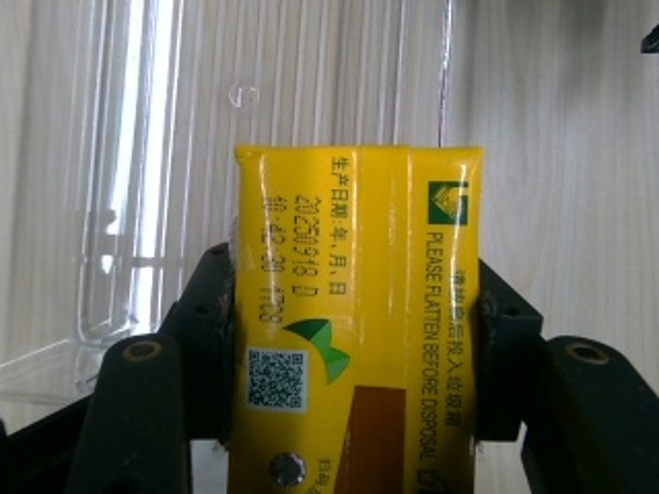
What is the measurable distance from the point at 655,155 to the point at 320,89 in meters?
0.167

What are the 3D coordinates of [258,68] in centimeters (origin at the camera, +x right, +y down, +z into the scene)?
(-3.6, -8.9, 22.2)

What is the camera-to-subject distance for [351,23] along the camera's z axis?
22.5 cm

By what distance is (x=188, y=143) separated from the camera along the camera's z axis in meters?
0.219

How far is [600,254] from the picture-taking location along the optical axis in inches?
8.90

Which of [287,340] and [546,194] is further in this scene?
[546,194]

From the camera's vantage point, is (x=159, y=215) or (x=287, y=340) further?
(x=159, y=215)

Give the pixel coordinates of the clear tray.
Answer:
(23, 340)

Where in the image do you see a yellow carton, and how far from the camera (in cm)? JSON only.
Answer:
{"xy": [355, 307], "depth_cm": 7.8}

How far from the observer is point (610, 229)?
227 millimetres

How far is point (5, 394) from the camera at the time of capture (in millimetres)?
211

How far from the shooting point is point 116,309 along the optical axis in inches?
8.46

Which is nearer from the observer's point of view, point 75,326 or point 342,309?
point 342,309

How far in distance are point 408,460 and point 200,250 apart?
0.537 feet

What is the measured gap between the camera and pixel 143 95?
0.717ft

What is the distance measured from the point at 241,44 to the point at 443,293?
191 mm

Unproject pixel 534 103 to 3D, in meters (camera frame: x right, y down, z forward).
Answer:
(0.100, -0.070, 0.227)

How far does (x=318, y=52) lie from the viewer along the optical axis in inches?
8.80
